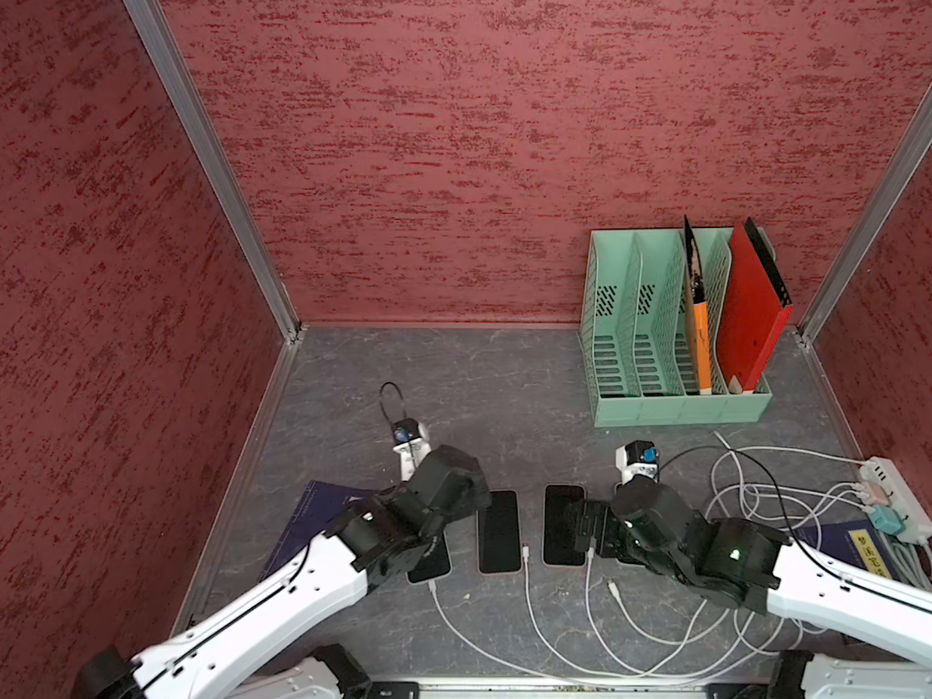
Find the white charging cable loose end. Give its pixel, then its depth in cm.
(642, 631), 82.0 cm
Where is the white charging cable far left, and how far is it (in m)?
(461, 637), 0.818 m
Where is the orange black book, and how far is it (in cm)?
(699, 334), 89.3 cm
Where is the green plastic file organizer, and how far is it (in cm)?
(641, 367), 115.5 cm
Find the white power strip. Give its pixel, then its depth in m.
(918, 526), 0.900 m
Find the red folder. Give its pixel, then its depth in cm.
(754, 306), 93.0 cm
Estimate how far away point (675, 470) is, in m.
1.006
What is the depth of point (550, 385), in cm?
113.0
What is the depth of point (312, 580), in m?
0.494
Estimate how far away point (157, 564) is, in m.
0.825
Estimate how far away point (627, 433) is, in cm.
106.0
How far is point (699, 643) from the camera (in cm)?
81.7
